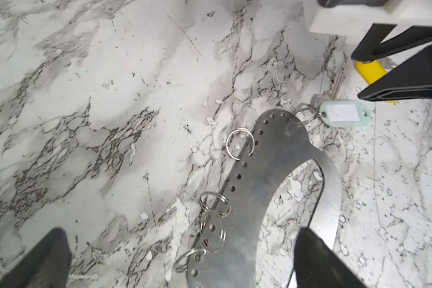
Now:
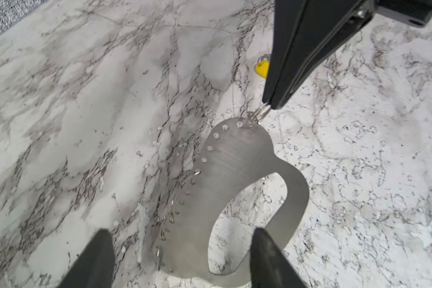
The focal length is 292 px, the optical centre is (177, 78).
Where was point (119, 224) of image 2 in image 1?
[148, 218]
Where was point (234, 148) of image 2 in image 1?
moved
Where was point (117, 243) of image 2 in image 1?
[141, 244]
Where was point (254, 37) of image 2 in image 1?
hidden
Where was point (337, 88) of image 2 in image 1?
out of view
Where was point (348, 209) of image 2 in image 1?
out of view
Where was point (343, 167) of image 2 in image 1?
out of view
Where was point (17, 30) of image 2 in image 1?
out of view
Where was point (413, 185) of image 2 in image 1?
out of view
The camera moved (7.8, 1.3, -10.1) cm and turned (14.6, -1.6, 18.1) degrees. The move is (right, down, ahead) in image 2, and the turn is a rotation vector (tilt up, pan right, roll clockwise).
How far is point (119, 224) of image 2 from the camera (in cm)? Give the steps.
Match in image 1: (148, 218)
Lens distortion: small, but non-square pixels can throw off triangulation
Depth by eye ≈ 27.9 cm
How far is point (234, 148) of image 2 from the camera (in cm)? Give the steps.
Match in image 1: it moved, so can't triangulate
Depth by eye ≈ 19.0 cm
